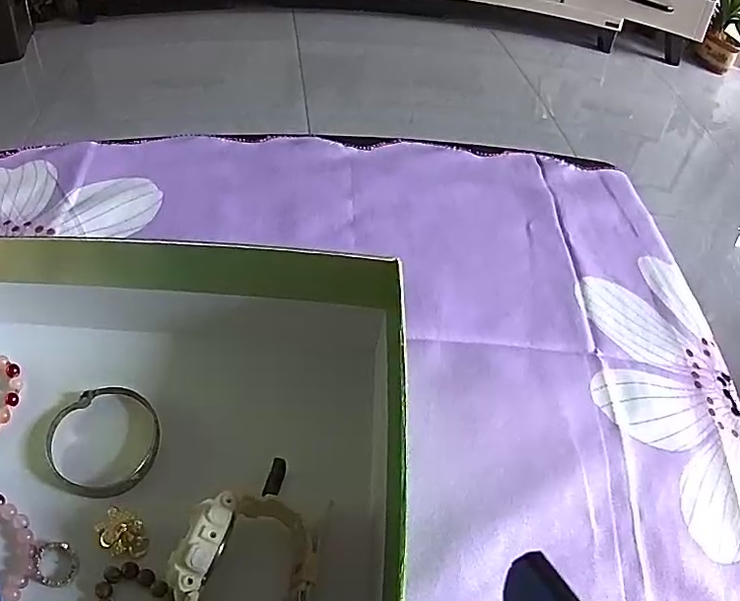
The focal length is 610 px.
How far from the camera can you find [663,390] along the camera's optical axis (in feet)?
1.17

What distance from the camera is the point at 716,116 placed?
5.829 feet

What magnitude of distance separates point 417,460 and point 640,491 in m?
0.13

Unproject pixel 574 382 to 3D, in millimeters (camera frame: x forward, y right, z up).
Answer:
(349, 124, -45)

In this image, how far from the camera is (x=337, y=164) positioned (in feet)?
1.49

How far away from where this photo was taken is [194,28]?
1.56m

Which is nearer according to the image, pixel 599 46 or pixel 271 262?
pixel 271 262

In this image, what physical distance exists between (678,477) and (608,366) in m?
0.08

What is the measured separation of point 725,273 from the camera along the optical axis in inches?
48.63

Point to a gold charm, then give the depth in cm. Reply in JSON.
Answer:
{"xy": [123, 531], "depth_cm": 24.0}

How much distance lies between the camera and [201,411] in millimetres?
298

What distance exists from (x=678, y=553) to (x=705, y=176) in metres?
1.50

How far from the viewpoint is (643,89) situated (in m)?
1.75

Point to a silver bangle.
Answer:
(104, 438)

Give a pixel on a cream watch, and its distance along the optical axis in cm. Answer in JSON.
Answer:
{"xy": [255, 566], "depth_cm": 24.9}

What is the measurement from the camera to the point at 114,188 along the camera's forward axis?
40.7cm

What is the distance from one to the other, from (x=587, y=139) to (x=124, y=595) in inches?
58.91

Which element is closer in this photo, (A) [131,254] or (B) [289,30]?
(A) [131,254]

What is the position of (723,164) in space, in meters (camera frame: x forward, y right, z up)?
(1.568, 1.071, 0.437)

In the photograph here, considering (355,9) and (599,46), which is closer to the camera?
(355,9)
